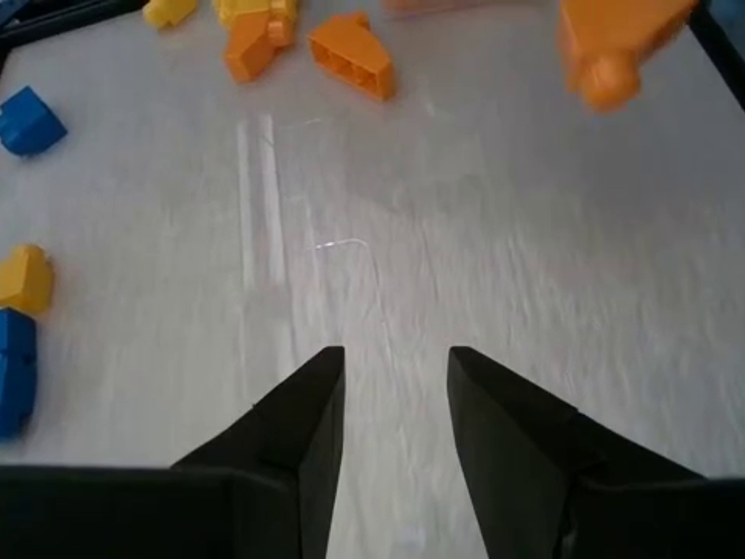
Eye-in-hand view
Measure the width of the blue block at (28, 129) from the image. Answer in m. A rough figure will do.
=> Looks like 0.06 meters.
